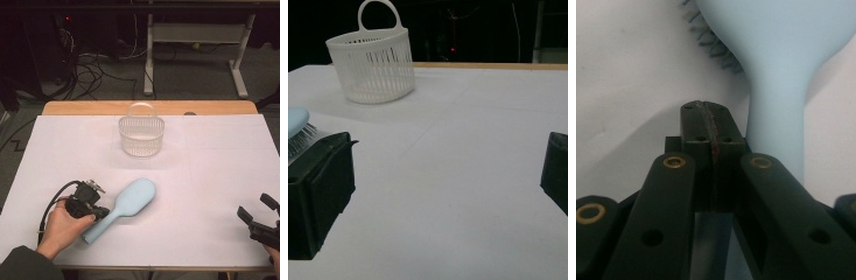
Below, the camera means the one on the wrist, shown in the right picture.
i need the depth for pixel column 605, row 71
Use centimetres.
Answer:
From where the picture was taken, pixel column 605, row 71 is about 10.0 centimetres away.
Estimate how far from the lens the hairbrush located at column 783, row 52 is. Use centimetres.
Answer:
The distance between the lens and the hairbrush located at column 783, row 52 is 8.1 centimetres.
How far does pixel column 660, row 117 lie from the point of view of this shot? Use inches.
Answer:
In camera coordinates, pixel column 660, row 117 has a depth of 4.1 inches.
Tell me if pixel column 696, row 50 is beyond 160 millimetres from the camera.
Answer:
No.
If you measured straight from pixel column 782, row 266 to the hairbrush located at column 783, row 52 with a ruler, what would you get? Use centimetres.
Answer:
The real-world distance between pixel column 782, row 266 and the hairbrush located at column 783, row 52 is approximately 6.0 centimetres.
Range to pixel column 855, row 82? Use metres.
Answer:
Pixel column 855, row 82 sits 0.136 metres from the camera.
